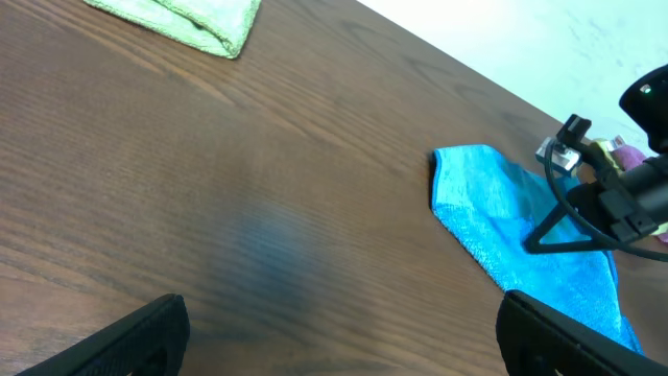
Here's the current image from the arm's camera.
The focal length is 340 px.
Looking at the point at 458,240 and the point at 291,25, what sits nearer the lens is the point at 458,240.
Taking depth into account, the point at 291,25 and the point at 358,84 are 4in apart.
Relative to the camera, the point at 372,148 sits at a depth of 14in.
Along the camera's viewing axis, the point at 223,175 is 10in out.
